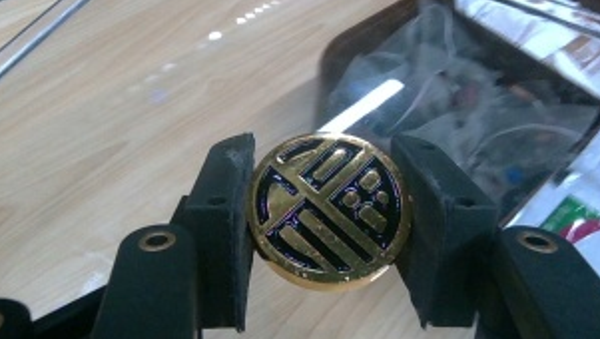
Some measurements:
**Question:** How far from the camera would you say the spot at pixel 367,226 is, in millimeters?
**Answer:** Somewhere near 89 mm.

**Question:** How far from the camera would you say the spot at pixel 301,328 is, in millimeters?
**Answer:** Somewhere near 219 mm.

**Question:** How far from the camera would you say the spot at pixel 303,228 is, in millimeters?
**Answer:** Somewhere near 89 mm.

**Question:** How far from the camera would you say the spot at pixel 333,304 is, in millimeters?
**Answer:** Somewhere near 226 mm.

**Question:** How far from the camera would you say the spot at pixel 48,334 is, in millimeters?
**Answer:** Somewhere near 63 mm.

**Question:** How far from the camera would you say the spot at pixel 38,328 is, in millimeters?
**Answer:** Somewhere near 63 mm.

